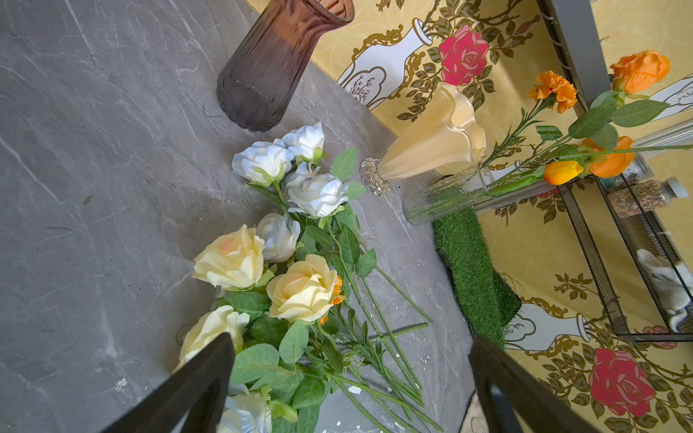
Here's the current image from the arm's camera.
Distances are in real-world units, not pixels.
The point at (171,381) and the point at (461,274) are 27.0 in apart.
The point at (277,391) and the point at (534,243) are 34.9 in apart.
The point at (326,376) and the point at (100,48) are 18.6 in apart.
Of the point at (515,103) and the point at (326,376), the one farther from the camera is the point at (515,103).
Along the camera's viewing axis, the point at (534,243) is 31.8 in out.
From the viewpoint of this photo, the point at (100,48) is 11.5 in away.
